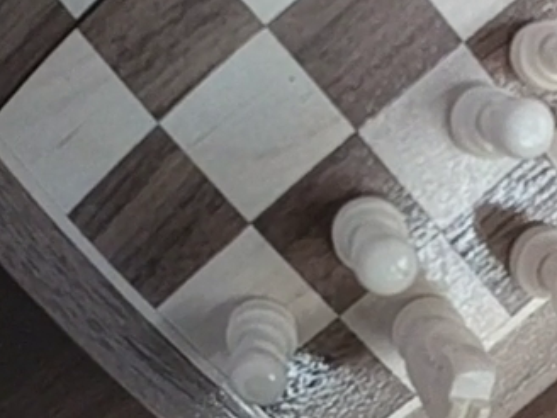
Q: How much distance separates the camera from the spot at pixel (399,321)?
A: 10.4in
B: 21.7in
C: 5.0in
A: C
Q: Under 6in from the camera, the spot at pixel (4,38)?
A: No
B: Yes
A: B
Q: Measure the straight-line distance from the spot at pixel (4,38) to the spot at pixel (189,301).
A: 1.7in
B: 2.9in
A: B
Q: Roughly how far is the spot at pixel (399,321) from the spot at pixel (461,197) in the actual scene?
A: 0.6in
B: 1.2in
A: B
